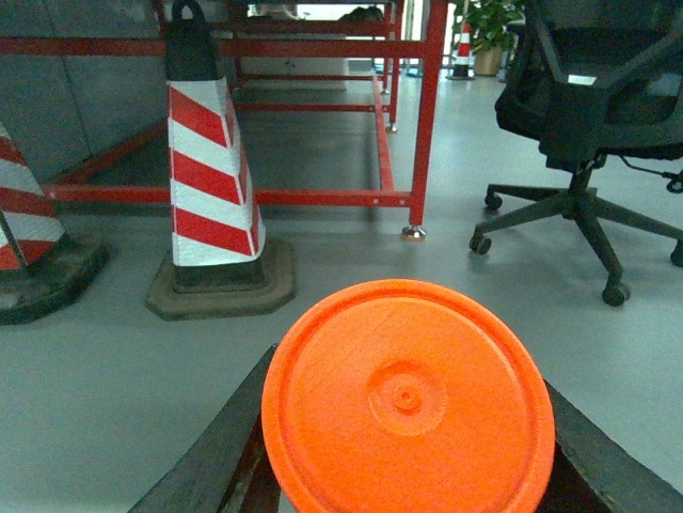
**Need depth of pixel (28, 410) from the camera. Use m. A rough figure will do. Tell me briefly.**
The estimated depth of pixel (28, 410) from the camera is 0.79 metres.

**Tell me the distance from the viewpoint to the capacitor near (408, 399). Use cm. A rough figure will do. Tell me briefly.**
The distance from the camera to the capacitor near (408, 399) is 7 centimetres.

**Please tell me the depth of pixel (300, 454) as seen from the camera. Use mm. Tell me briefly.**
Measured from the camera, pixel (300, 454) is 63 millimetres away.

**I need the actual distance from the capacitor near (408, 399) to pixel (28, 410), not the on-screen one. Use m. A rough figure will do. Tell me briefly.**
The capacitor near (408, 399) and pixel (28, 410) are 0.97 metres apart.

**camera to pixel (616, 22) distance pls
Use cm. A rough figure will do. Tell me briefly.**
The camera is separated from pixel (616, 22) by 95 centimetres.

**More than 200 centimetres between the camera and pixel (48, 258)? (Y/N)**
N

